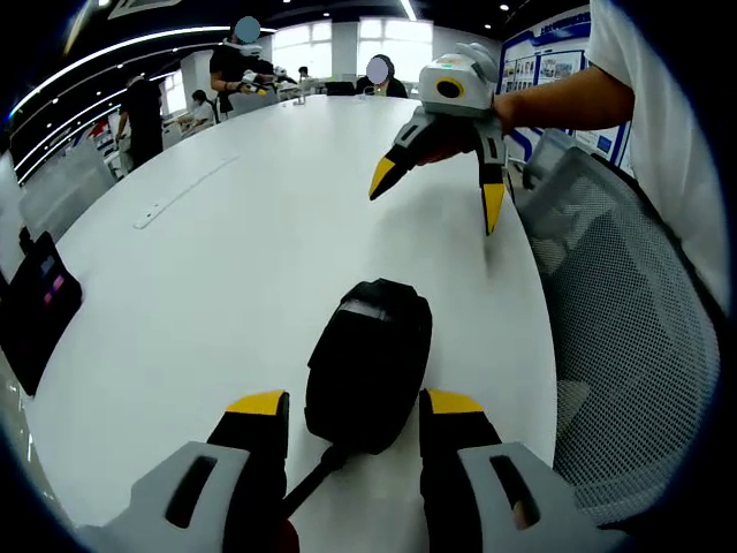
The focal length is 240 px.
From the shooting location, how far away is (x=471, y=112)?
0.18 meters

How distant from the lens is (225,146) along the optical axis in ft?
1.82

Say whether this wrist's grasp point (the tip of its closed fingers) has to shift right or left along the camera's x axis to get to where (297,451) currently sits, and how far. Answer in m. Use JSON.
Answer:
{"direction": "left", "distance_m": 0.046}

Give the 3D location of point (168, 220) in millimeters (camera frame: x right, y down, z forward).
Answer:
(-320, -98, 299)

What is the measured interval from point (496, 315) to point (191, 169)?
2.228 ft

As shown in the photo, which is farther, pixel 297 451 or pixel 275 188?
pixel 275 188

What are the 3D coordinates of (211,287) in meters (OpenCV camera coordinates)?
(-0.153, 0.007, 0.213)

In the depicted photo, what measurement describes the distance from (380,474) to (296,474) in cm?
5.3

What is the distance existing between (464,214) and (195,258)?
35.6 centimetres

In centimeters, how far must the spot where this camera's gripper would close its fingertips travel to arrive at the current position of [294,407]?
6.7

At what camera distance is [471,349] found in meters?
0.18

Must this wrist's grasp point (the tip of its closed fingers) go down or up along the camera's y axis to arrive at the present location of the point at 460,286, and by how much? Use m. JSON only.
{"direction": "up", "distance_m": 0.053}

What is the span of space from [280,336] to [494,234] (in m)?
0.28

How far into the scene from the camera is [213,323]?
186mm

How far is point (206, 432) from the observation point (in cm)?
12.4

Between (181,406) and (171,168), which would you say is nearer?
(181,406)

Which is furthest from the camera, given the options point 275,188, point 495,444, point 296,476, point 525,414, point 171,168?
point 171,168

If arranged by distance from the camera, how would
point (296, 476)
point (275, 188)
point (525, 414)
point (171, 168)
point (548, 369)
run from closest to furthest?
point (296, 476) → point (525, 414) → point (548, 369) → point (275, 188) → point (171, 168)

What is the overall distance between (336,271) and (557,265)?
11.29 inches

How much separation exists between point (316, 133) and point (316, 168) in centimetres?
28.8

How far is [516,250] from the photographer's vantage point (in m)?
0.27

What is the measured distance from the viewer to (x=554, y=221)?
0.896ft

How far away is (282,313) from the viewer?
199 millimetres

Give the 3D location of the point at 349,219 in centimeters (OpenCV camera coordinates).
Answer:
(-1.6, -7.4, 29.1)

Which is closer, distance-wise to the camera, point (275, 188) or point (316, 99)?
point (275, 188)

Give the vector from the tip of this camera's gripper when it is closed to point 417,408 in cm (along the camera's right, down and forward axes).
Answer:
(3.4, 3.0, 3.3)

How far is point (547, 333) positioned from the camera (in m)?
0.19
